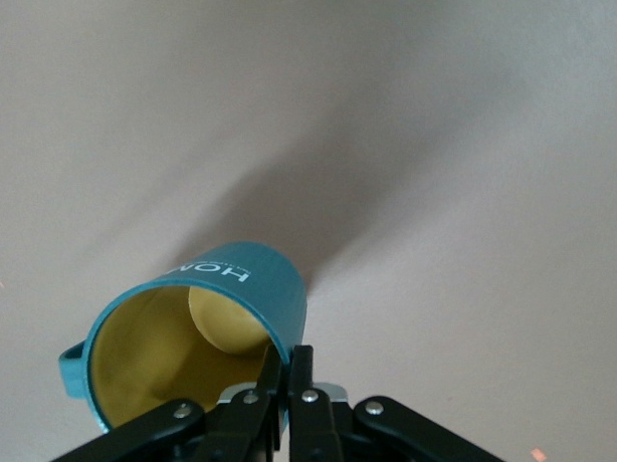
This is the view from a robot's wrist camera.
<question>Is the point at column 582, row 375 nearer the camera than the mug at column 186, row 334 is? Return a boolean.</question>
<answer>False</answer>
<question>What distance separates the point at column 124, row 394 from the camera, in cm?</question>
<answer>~16.0 cm</answer>
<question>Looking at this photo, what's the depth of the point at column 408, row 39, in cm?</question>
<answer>~24.8 cm</answer>
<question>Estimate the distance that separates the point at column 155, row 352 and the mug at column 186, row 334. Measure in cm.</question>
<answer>~2.6 cm</answer>
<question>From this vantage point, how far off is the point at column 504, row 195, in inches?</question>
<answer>~10.2 in</answer>
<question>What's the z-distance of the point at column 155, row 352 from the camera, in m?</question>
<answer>~0.186 m</answer>
